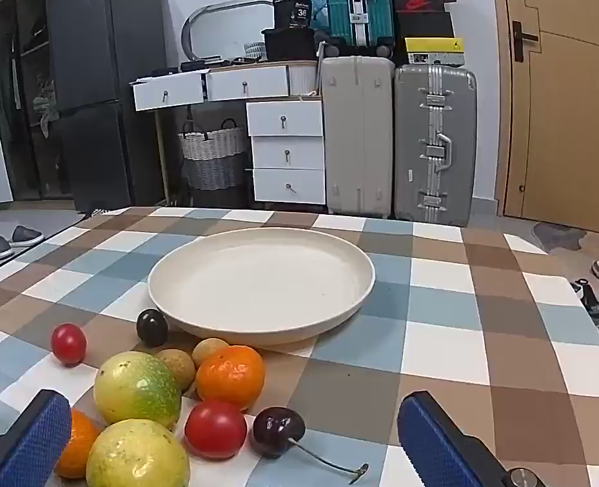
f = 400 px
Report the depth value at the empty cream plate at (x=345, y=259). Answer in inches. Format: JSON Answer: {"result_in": 16.8}
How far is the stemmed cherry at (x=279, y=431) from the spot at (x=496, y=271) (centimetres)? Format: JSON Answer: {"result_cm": 34.4}
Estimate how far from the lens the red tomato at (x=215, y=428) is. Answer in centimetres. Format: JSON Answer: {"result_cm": 19.9}
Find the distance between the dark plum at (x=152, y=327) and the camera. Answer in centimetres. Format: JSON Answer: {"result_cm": 30.5}
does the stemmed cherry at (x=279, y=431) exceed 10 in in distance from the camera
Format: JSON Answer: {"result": false}
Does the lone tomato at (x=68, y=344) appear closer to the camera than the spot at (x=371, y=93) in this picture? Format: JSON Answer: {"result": true}
